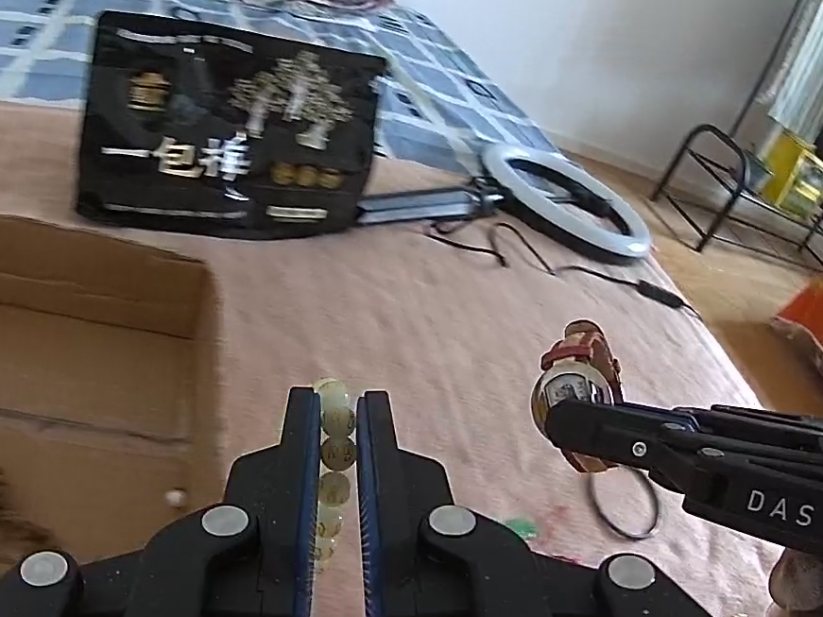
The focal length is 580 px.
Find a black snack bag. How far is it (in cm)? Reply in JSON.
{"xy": [208, 129], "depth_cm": 41.6}
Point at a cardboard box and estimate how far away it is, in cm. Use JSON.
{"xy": [40, 351], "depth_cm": 29.8}
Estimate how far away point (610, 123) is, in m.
2.01
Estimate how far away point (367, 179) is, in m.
0.48
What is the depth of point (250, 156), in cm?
43.7
